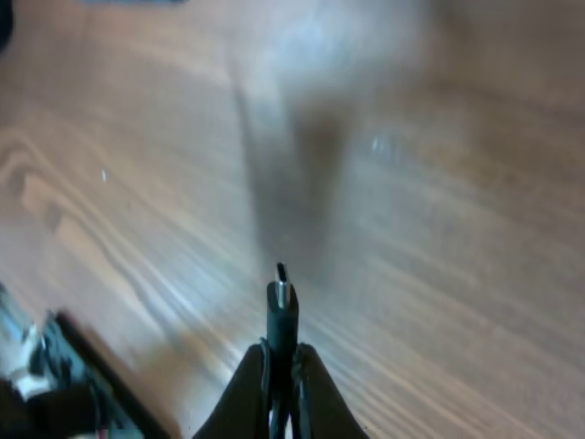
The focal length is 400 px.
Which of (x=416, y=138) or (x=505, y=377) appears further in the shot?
(x=416, y=138)

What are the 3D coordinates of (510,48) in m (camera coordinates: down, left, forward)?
(-0.113, -0.143, 0.261)

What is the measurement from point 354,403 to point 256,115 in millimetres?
260

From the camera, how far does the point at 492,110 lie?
0.265 metres

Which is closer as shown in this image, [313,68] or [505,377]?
[505,377]

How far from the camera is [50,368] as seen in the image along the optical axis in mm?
469

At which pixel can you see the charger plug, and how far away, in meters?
(280, 304), 0.089 meters

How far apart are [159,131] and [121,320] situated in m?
0.224

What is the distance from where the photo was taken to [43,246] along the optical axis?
560 mm

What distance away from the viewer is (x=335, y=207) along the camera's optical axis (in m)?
0.322

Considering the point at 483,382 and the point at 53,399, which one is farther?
the point at 53,399

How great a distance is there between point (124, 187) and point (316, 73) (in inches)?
10.62

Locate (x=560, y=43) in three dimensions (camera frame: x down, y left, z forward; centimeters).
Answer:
(-11.0, -16.6, 24.7)

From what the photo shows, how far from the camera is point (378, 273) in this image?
300mm

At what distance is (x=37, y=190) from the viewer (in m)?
0.576

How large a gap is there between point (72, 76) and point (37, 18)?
162mm

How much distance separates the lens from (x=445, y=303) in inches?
10.81

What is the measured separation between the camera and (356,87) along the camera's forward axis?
1.041ft
